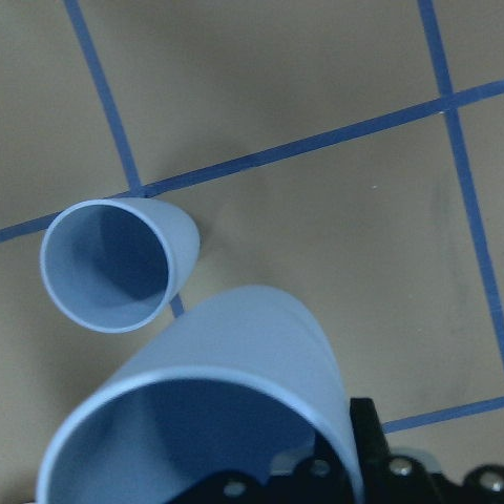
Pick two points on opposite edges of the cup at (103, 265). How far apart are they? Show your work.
Physical size ≈ 9.2 cm
Edges: (40, 265), (193, 265)
Size in the image = 193 - 40 = 153 px
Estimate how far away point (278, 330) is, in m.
0.189
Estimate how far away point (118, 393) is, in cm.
13.2
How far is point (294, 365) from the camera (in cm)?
14.9
